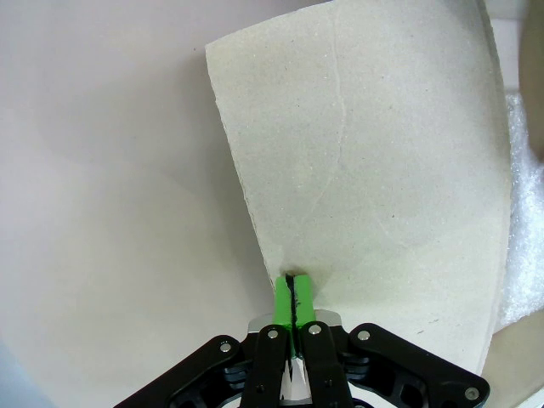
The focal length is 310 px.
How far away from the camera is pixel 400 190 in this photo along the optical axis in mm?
139

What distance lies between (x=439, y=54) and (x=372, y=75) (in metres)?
0.035

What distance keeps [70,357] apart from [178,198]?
0.746ft

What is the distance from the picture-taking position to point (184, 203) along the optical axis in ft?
0.675

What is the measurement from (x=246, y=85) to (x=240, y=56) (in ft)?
0.046

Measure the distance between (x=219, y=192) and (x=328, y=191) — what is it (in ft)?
0.286

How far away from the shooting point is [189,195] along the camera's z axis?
0.670 feet

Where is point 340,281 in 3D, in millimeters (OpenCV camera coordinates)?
(37, 39, 158)

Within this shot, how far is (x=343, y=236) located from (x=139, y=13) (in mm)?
189

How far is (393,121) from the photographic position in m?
0.129

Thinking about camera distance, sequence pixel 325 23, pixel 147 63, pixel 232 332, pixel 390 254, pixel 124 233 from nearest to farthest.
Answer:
pixel 325 23 < pixel 390 254 < pixel 147 63 < pixel 124 233 < pixel 232 332

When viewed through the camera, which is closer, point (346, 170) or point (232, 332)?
point (346, 170)

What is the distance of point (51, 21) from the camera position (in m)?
0.154

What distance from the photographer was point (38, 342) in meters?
0.243

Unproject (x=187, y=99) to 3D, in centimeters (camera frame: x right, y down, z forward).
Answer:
(-5.3, -7.0, 18.4)

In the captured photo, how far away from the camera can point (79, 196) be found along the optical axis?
0.652ft

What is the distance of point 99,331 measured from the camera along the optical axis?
0.239 m

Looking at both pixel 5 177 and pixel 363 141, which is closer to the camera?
pixel 363 141

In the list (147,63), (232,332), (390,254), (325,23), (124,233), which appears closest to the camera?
(325,23)

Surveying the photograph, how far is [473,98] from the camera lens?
4.69 inches

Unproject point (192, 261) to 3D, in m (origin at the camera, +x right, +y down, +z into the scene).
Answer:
(-0.058, 0.039, 0.220)

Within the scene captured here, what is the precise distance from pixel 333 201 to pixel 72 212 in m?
0.191
